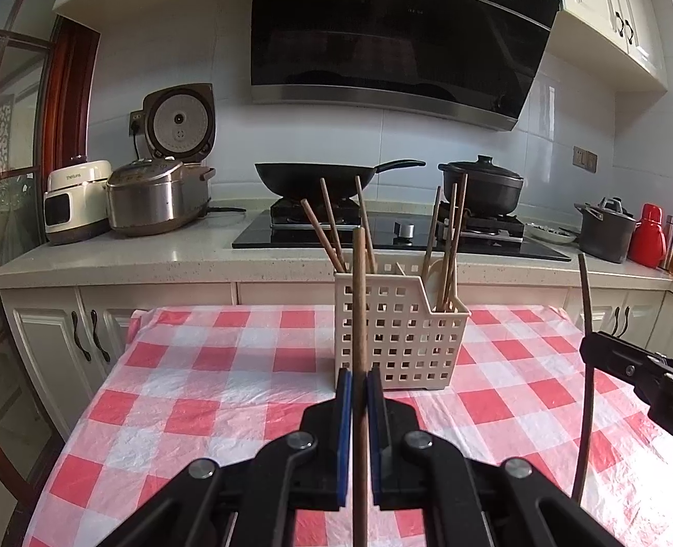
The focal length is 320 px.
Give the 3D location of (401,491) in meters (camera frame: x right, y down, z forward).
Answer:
(0.014, 0.050, 0.060)

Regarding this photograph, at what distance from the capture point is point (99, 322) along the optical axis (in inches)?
22.20

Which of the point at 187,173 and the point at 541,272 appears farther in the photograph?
the point at 187,173

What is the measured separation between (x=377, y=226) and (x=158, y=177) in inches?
22.53

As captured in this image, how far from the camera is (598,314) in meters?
0.679

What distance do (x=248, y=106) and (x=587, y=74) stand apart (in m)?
1.535

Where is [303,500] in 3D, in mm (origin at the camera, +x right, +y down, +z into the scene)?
(-9, 52, 60)

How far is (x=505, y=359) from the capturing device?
1.405 feet

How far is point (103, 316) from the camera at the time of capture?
56.2 centimetres

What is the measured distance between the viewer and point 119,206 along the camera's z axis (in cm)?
66.7

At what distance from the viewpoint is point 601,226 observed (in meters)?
0.738

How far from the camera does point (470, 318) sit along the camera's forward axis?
0.558 metres

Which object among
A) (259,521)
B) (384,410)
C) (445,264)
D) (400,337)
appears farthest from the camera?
(445,264)

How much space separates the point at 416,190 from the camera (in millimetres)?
1128

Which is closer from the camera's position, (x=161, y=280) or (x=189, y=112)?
(x=161, y=280)

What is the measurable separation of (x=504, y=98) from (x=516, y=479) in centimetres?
118.5

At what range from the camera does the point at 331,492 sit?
60 mm

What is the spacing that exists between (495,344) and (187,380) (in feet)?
1.538

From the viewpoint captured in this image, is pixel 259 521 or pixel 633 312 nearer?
pixel 259 521

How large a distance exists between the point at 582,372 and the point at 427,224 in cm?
60.3

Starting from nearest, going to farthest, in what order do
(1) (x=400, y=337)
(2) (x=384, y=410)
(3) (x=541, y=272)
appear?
(2) (x=384, y=410) < (1) (x=400, y=337) < (3) (x=541, y=272)

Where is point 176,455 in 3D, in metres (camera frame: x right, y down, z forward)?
(-0.164, 0.175, 0.252)
